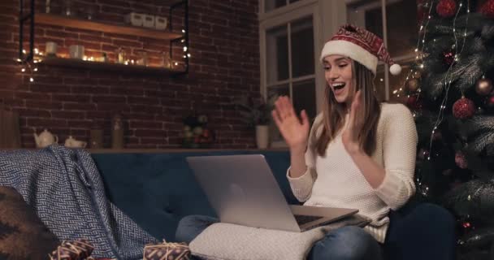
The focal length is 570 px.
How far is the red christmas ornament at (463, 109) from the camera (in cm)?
241.6
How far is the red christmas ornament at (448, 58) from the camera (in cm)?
261.1
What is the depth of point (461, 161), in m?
2.482
